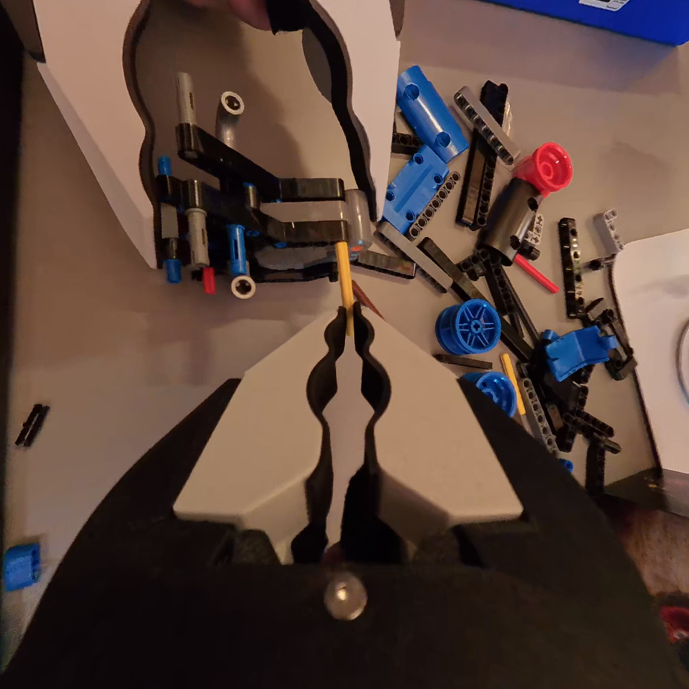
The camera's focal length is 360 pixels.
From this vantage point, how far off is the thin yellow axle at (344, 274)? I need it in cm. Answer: 14.6 cm.
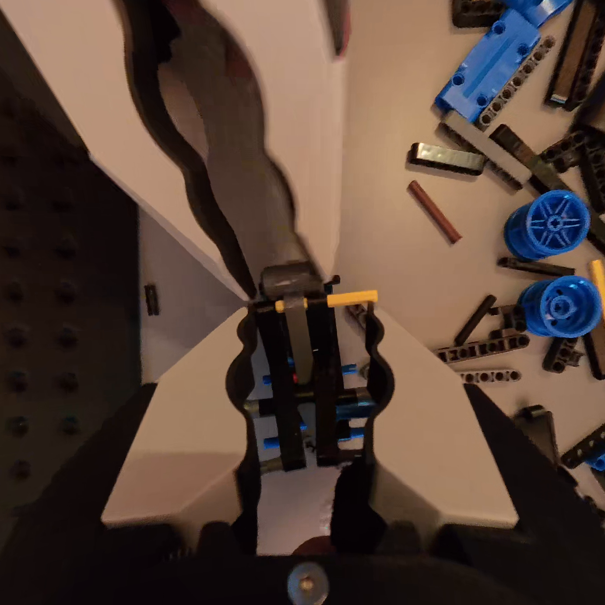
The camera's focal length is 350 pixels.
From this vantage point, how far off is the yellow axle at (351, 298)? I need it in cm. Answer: 13.4 cm.
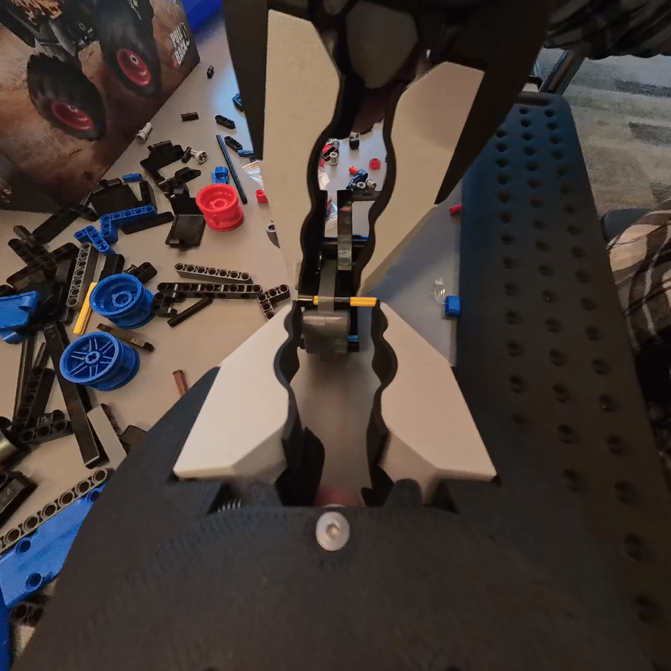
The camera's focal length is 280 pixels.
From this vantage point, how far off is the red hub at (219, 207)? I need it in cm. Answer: 20.9 cm.
